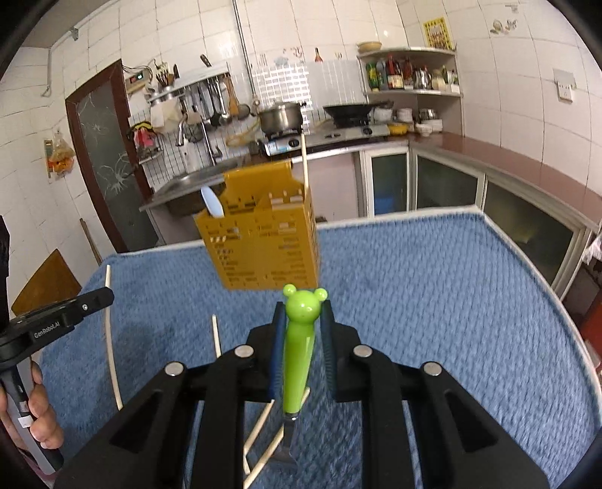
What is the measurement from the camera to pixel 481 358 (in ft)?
0.59

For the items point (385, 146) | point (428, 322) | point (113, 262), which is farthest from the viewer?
point (385, 146)

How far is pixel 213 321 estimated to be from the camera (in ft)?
0.98

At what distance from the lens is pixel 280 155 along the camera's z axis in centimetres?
111.0

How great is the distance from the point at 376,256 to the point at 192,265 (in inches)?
13.80

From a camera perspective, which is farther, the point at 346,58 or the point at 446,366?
the point at 346,58

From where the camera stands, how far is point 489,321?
0.696 ft

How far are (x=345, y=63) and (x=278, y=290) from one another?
5.802 feet

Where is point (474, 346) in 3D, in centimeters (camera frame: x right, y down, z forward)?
(20.0, 11.4, 19.5)

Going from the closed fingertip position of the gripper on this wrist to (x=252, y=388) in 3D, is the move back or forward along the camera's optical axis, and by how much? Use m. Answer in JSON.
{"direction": "back", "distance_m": 0.067}

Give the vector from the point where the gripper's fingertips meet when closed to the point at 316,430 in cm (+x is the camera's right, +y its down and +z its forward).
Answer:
(1.3, 13.5, 3.8)

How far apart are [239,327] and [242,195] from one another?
19.4 centimetres

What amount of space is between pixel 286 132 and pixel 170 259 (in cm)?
100.3

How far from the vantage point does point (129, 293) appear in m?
0.39

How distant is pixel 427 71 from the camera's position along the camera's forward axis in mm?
1053

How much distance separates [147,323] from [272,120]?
115.2 centimetres

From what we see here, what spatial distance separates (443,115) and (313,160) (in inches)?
46.13

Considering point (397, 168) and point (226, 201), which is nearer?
point (226, 201)

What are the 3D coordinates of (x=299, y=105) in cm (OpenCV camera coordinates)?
(-1.3, -78.9, 111.4)

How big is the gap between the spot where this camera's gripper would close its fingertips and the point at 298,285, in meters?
0.20

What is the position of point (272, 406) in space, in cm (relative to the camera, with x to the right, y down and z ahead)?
(-2.9, 16.2, 19.4)

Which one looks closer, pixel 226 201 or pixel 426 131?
pixel 226 201

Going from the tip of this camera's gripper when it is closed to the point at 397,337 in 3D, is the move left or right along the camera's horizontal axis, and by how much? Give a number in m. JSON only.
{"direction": "right", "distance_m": 0.109}

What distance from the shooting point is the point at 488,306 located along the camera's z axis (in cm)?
23.0

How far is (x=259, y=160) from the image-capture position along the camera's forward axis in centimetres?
119.3

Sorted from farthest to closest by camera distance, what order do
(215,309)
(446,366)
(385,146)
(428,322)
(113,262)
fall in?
(385,146) > (113,262) > (215,309) > (428,322) > (446,366)

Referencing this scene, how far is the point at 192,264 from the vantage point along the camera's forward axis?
1.443 feet
